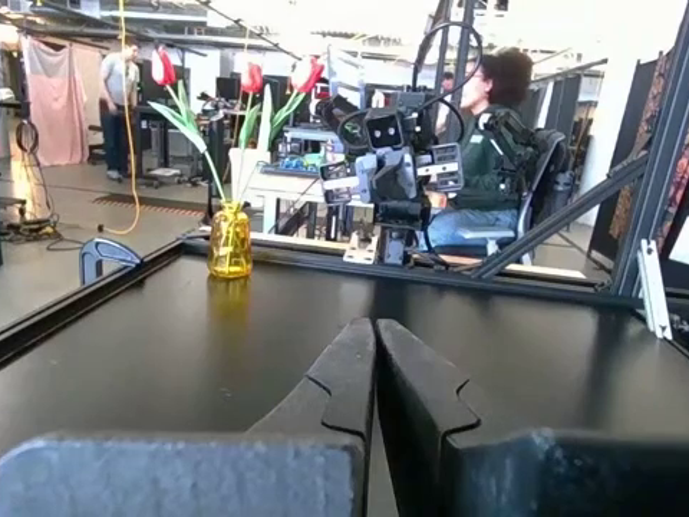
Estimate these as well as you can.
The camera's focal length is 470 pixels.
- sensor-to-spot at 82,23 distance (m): 4.8
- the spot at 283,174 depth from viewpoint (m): 1.9
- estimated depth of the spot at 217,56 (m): 5.0
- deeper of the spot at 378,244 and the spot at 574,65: spot at 574,65
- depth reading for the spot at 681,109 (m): 0.6
